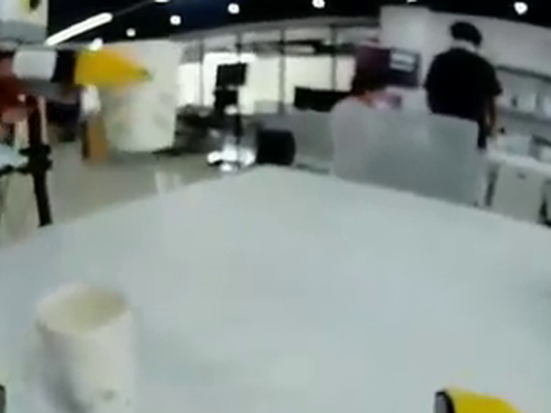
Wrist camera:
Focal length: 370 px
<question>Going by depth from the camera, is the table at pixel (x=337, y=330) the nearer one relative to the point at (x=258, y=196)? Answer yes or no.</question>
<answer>Yes.</answer>
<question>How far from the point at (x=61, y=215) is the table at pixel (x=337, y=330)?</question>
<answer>The distance is about 3224 millimeters.</answer>
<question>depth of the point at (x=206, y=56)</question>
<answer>Estimated at 5533 millimeters.</answer>
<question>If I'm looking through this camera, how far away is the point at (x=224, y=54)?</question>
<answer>The camera is 5548 millimeters from the point at (x=224, y=54).</answer>
